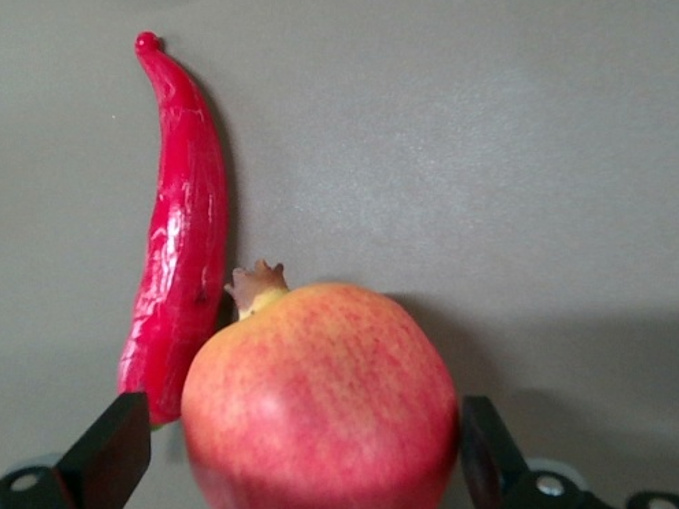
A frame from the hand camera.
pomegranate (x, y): (315, 412)
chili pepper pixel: (178, 240)
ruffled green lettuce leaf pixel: Not visible.
